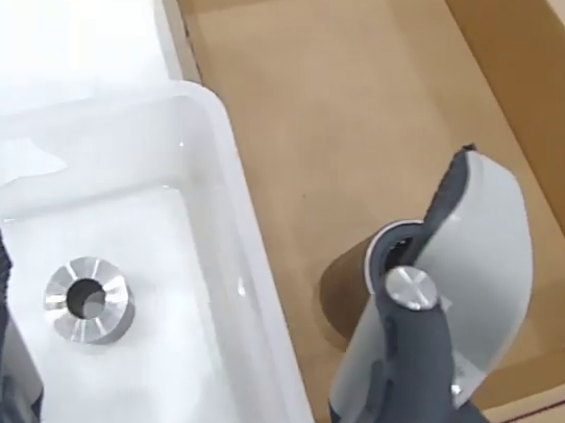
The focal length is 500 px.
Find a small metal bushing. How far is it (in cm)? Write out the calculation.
Location: (88, 298)
Edges: (44, 300), (132, 300)
Size in pixels = 132 - 44 = 88 px
Physical size ≈ 4.0 cm
Distance = focal length * physical size / size in pixels = 500 * 4.0 / 88 = 22.7 cm
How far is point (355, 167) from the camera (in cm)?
30.6
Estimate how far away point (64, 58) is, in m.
0.329
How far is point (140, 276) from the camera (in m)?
0.278
